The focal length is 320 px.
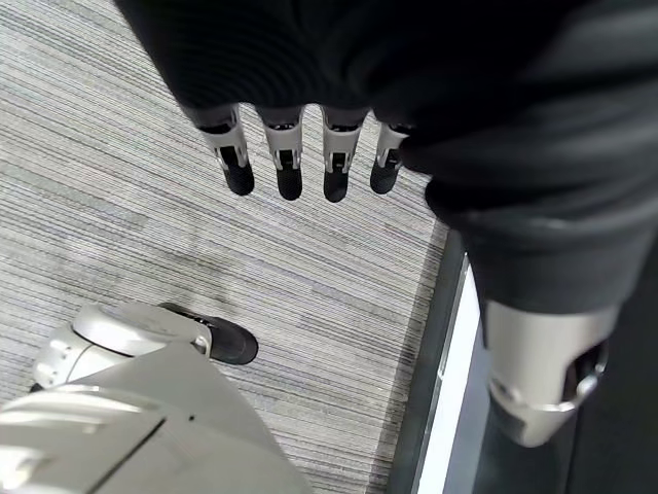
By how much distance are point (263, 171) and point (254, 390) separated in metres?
0.409

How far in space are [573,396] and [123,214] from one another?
62.3 centimetres

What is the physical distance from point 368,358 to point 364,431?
0.142 metres

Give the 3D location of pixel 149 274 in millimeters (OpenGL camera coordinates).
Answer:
(-313, -15, -538)

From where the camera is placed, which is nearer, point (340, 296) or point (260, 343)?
point (260, 343)

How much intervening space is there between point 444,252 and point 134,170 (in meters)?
0.628

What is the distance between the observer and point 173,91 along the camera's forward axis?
0.086m

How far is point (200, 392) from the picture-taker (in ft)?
0.463

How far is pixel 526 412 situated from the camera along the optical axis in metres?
0.078

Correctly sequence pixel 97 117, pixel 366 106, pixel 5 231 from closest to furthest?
pixel 366 106 → pixel 5 231 → pixel 97 117

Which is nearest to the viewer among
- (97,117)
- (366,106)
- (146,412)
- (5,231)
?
(366,106)

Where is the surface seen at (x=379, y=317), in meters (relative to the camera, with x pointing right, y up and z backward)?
(0.092, -0.110, -0.674)

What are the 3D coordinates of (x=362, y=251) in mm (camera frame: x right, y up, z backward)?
(55, 28, -673)

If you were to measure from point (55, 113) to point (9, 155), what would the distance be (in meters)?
0.094

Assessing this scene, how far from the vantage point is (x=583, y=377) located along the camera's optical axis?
0.071 m

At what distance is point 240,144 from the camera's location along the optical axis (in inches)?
5.66

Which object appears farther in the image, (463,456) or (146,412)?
(463,456)

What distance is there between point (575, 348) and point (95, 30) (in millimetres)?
783

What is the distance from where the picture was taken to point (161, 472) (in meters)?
0.082

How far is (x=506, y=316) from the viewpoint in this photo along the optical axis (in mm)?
63

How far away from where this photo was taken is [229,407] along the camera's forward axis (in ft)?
0.453

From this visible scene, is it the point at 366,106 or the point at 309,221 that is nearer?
the point at 366,106

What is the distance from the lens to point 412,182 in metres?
0.732
